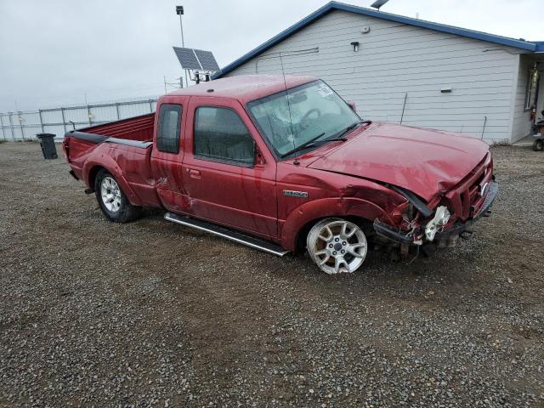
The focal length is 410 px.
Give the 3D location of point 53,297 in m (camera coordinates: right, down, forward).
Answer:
(-2.15, 0.92, 4.02)

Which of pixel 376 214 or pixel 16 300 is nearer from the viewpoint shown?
pixel 376 214

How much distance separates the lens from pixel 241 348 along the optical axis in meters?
3.06

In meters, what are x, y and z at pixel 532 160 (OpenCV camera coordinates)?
(6.15, -1.03, 9.64)

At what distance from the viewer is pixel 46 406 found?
2.66 metres

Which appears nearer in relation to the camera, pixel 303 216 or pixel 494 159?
pixel 303 216

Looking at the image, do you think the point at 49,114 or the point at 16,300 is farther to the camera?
the point at 49,114

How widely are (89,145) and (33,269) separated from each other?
2198mm

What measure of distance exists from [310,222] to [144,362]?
6.08 feet

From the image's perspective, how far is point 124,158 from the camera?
18.2 feet

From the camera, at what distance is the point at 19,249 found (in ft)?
17.6

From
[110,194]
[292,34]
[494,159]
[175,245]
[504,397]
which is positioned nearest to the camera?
[504,397]

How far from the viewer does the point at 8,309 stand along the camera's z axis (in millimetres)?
3850

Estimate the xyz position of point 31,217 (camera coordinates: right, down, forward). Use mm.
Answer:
(-4026, 220, 6828)

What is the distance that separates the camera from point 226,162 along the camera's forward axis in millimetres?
4348

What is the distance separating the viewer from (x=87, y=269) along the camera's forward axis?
15.2ft

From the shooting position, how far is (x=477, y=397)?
97.6 inches

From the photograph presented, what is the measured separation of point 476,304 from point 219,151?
9.36 ft

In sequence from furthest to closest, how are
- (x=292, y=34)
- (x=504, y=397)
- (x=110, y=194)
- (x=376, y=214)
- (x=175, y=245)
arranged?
(x=292, y=34) > (x=110, y=194) > (x=175, y=245) > (x=376, y=214) > (x=504, y=397)

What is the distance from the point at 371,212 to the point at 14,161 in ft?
47.5

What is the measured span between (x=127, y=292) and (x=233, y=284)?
1042 mm

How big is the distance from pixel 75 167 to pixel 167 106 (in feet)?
8.14

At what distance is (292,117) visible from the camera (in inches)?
171
